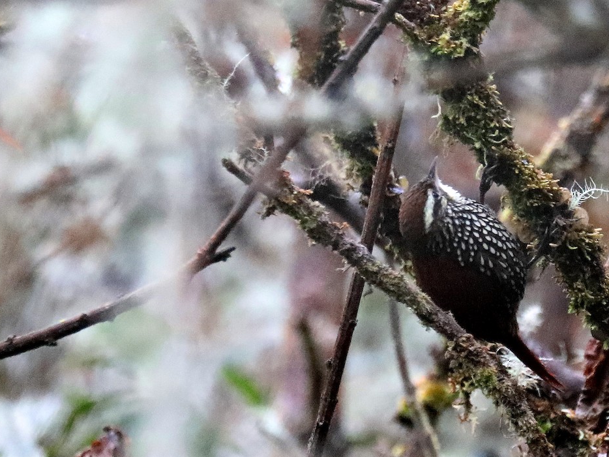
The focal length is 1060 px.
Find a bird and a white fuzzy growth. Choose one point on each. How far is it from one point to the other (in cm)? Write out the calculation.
Bird: at (468, 264), depth ≈ 59.1 cm
White fuzzy growth: at (589, 193), depth ≈ 55.2 cm
Difference in the image plane ≈ 7.0 cm
Depth difference = 59.1 − 55.2 = 3.9 cm
Straight-line distance = √(difference in the image plane² + depth difference²) = √(7.0² + 3.9²) = 8.0 cm
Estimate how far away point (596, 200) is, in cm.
56.5
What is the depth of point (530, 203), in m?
0.546
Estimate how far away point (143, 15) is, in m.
0.482
